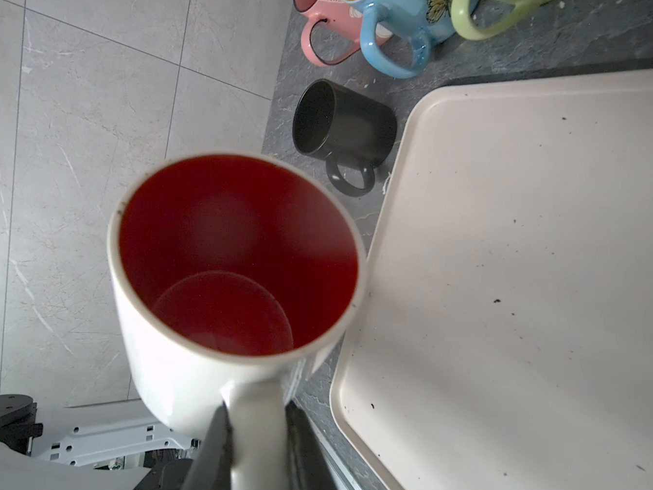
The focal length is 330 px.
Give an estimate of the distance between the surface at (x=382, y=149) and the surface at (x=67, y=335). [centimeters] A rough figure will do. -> 70 centimeters
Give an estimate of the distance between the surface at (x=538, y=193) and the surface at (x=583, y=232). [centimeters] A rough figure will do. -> 4 centimeters
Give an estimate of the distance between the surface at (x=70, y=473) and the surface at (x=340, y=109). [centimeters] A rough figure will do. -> 40 centimeters
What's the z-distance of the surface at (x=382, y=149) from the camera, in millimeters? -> 407 millimeters
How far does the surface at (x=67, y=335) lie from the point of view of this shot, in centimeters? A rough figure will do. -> 60 centimeters
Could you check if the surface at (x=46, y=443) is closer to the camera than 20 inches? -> yes
